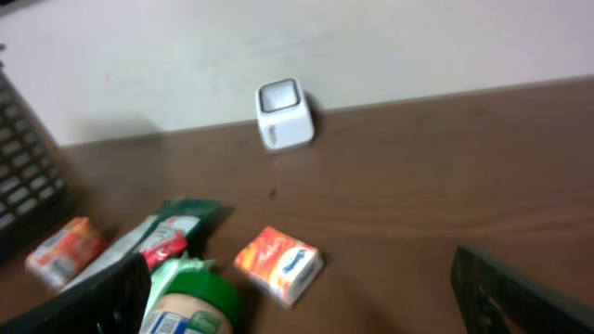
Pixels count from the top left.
(1) How far is the orange snack packet located at column 67, row 251 from the end effector fingertips?
Solution: I'd put it at 407 mm.
(2) Looking at the image, is the box located at column 279, row 261 situated on the gripper's left or right?
Solution: Left.
